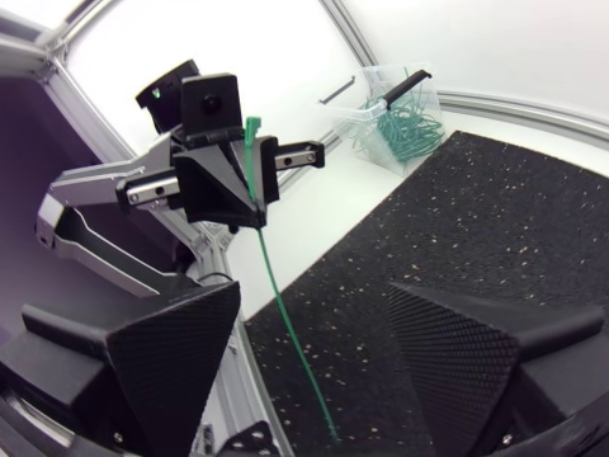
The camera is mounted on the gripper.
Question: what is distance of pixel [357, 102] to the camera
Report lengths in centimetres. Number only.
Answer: 70.8

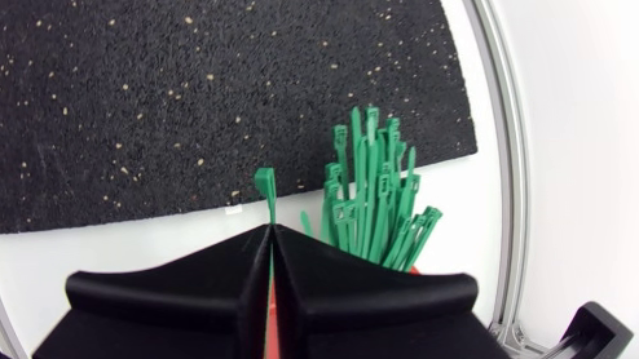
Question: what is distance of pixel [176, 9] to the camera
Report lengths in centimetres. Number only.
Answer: 20.4

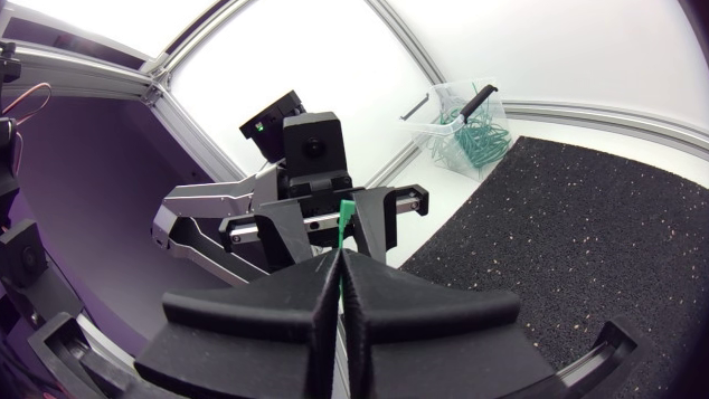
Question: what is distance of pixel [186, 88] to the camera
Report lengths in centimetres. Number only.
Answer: 60.3

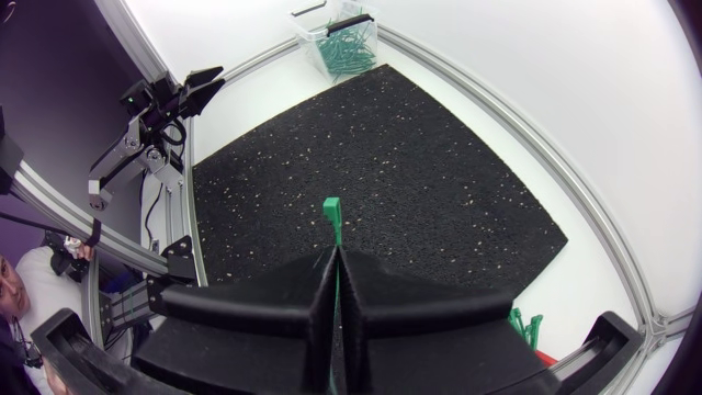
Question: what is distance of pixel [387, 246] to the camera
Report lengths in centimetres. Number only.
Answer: 36.7

